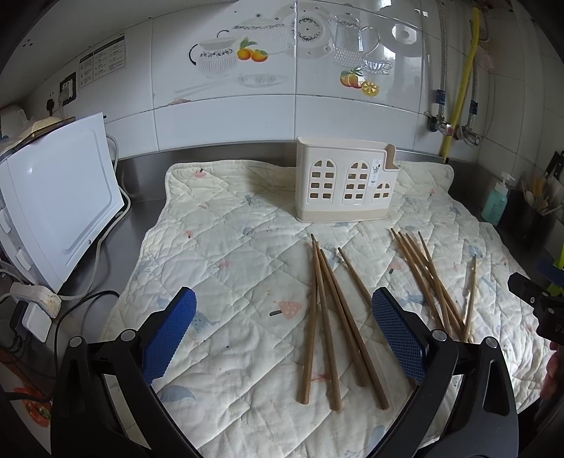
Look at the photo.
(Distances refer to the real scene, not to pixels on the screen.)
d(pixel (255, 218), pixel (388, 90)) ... 44.2 cm
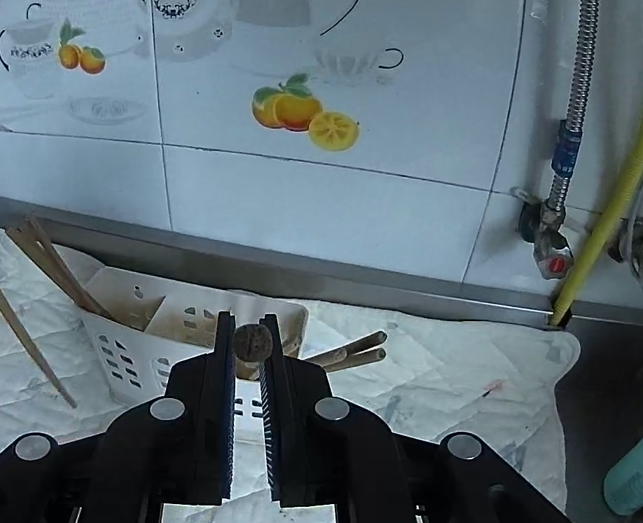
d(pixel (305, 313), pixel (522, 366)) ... 28.3 cm
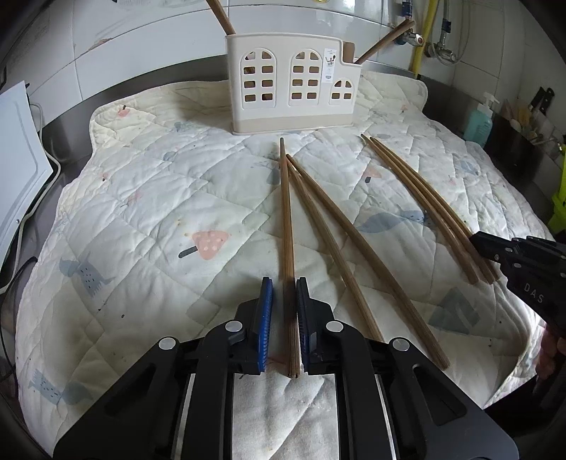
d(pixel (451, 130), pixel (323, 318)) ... 65.5 cm
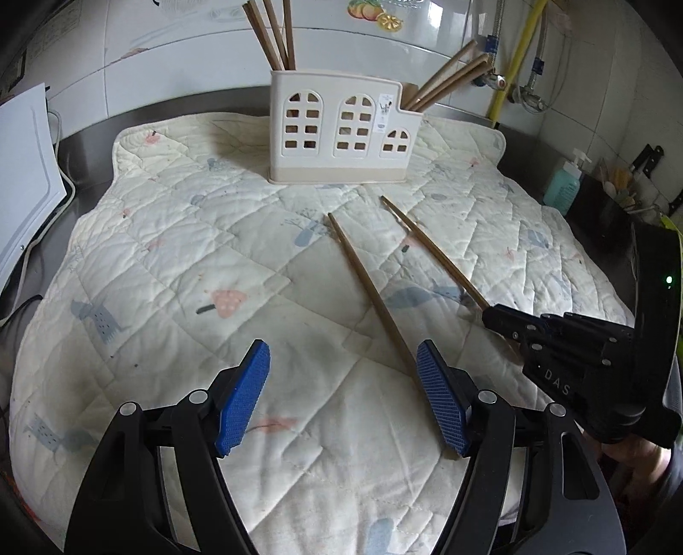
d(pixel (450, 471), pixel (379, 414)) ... 5.9 cm
